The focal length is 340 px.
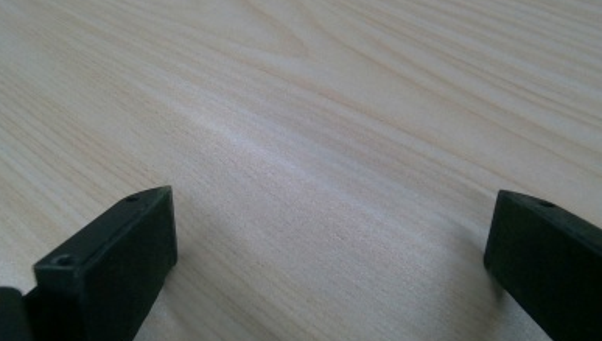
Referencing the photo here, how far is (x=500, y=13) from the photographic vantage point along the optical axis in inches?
5.98

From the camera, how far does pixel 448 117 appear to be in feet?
0.406

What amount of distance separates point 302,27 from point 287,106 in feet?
0.143

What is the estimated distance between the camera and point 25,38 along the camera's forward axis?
0.141 meters

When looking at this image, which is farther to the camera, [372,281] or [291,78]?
[291,78]

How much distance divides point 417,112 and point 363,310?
2.85 inches

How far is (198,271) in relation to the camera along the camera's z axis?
3.77 inches

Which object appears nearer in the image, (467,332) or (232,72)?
(467,332)

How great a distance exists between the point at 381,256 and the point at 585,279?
47 millimetres

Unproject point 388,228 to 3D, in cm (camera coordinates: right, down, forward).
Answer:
(2.7, 1.8, 10.3)

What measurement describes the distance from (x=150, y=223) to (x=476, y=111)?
0.116 m

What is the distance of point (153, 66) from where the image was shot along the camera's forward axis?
5.26 inches

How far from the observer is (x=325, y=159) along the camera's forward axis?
0.114 metres

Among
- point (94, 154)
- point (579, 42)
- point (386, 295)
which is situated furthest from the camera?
point (579, 42)

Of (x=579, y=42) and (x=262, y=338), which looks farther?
(x=579, y=42)

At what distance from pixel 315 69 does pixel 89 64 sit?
90 mm

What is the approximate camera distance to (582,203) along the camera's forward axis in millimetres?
108

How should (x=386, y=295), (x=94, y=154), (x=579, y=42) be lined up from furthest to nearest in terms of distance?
(x=579, y=42) > (x=94, y=154) > (x=386, y=295)

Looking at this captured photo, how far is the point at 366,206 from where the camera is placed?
0.106m

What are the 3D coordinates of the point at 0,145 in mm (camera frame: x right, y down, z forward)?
(-104, -9, 115)

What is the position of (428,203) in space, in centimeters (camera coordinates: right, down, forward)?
(4.0, 1.0, 10.7)

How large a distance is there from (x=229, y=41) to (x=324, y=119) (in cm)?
5.5

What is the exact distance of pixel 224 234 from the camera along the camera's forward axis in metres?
0.101
